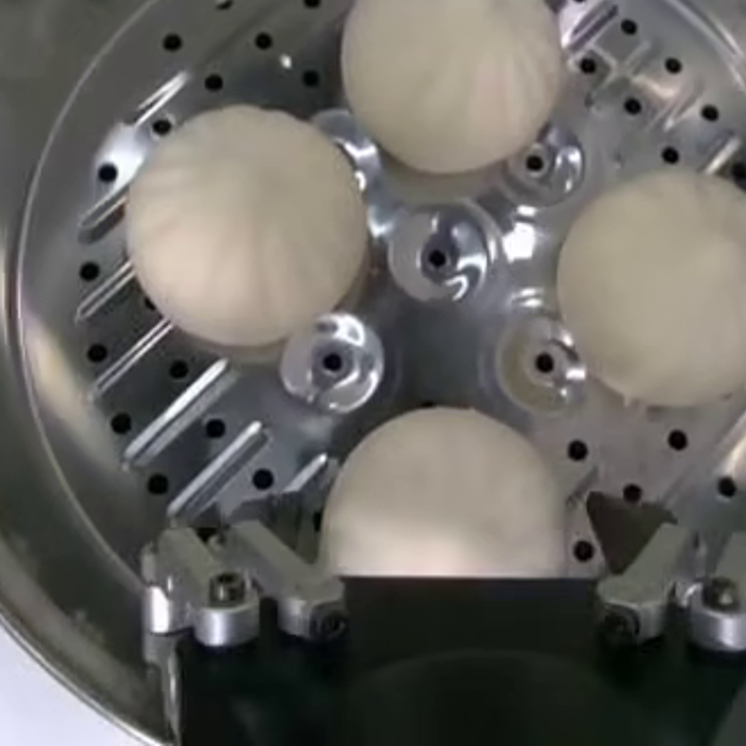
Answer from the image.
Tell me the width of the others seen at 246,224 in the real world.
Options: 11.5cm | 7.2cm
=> 7.2cm
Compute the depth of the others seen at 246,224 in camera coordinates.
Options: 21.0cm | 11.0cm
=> 21.0cm
